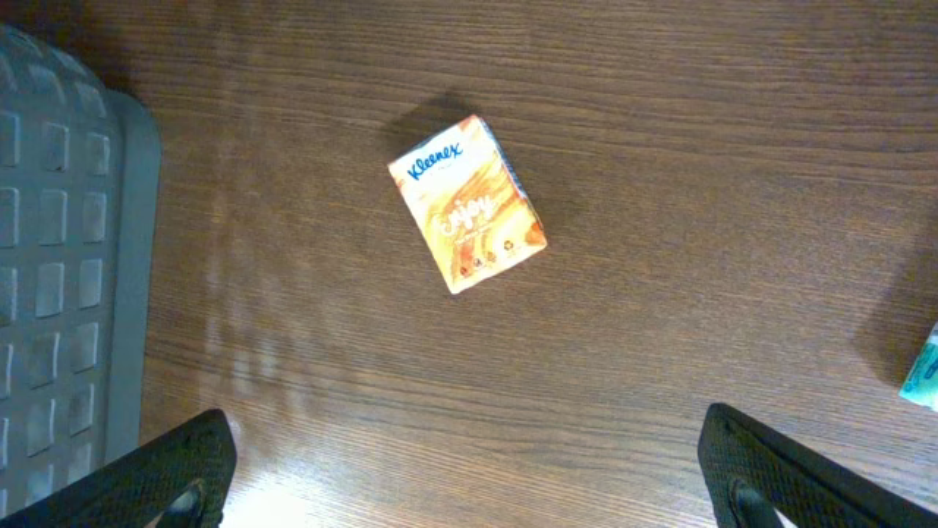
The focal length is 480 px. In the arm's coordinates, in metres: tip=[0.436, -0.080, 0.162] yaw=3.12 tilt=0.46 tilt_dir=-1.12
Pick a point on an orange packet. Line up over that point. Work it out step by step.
Orange packet: at (455, 176)
Going straight down, the gripper lands at: (537, 314)
Gap right in the image ~ -0.040 m
Gap up in the image ~ 0.070 m
Image right, in the arm's axes = (cos(yaw), sin(yaw)) = (cos(3.12), sin(3.12)) = (-1.000, 0.022)
Image up, in the arm's axes = (-sin(yaw), cos(yaw)) = (-0.022, -1.000)
Move = gap right * image right + gap up * image up = -0.040 * (-1.000, 0.022) + 0.070 * (-0.022, -1.000) = (0.038, -0.071) m
Goal = tip + move = (0.436, -0.080) + (0.038, -0.071) = (0.474, -0.151) m
Distance to move = sqrt(0.038**2 + (-0.071)**2) = 0.081 m
Lined up before the move (within 0.02 m)? 0.081 >= 0.02, so no
